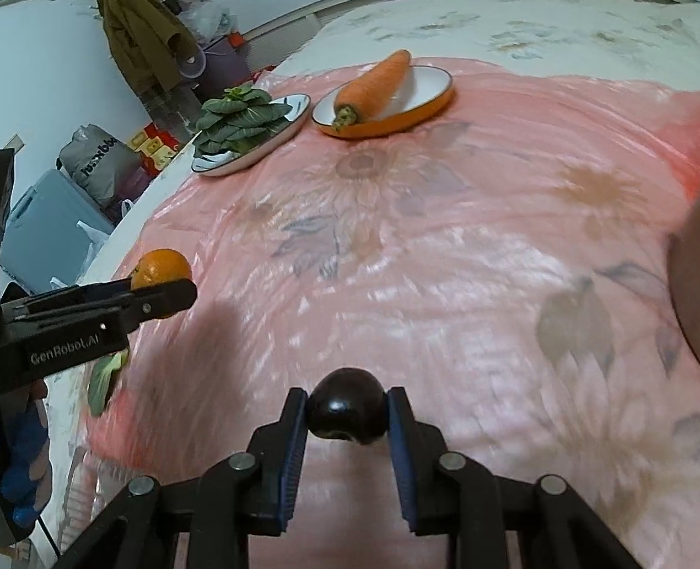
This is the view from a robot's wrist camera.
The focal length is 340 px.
The camera sees the small dark purple round fruit seen at (348, 406) at a depth of ten centimetres.
As for the mandarin seen at (161, 268) and pixel (86, 442), the farther away is pixel (86, 442).
Relative to the camera, pixel (384, 231) sits at a depth of twenty-three centimetres.
From the mandarin seen at (161, 268) to pixel (497, 466) it is twenty-one centimetres.
Pixel (274, 327) has a depth from the camera of twenty-two centimetres.
Relative to the camera, pixel (402, 205) sits at a depth of twenty-four centimetres.
Of pixel (497, 466) and pixel (577, 187), nearest the camera position is pixel (497, 466).
